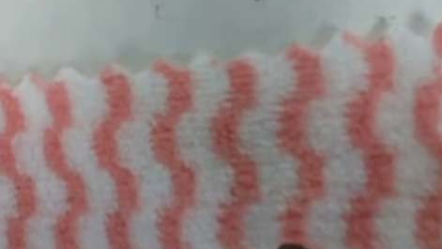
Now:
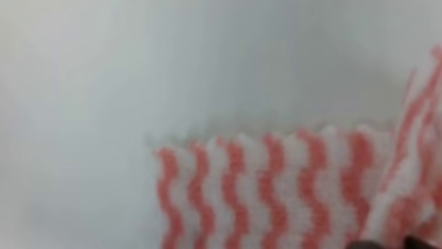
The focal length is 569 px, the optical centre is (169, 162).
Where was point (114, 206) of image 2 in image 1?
out of view
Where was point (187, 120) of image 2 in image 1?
out of view
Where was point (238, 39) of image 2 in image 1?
out of view
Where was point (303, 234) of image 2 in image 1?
out of view
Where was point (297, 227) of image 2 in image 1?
out of view
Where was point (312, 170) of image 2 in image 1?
out of view
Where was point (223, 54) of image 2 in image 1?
out of view
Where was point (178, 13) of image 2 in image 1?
out of view
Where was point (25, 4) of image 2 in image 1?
out of view
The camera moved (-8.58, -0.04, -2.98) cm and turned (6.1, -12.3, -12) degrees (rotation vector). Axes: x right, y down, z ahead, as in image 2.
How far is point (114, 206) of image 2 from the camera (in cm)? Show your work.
Same point in image 1: out of view, so can't triangulate
Depth by eye ≈ 24.6 cm
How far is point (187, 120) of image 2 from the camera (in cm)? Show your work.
Same point in image 1: out of view, so can't triangulate
Depth by eye ≈ 23.2 cm
